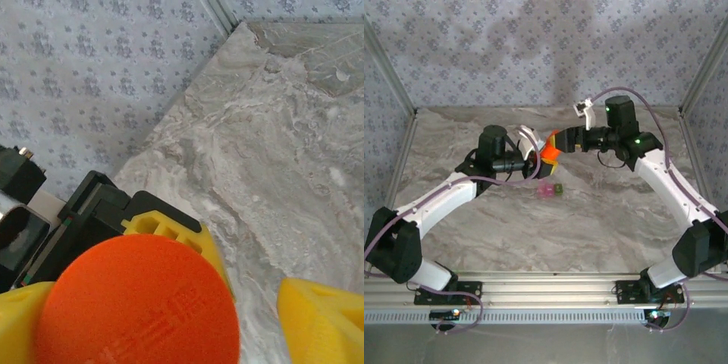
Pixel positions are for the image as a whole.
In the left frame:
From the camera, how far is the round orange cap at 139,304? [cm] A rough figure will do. It's 8 cm away.
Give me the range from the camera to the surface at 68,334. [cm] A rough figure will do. 7 cm, roughly.
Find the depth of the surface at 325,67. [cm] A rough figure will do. That's 50 cm.
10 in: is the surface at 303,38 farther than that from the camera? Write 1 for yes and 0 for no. 1
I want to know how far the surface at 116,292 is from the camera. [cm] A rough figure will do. 8 cm or so.
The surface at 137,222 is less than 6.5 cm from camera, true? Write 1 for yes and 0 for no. 0
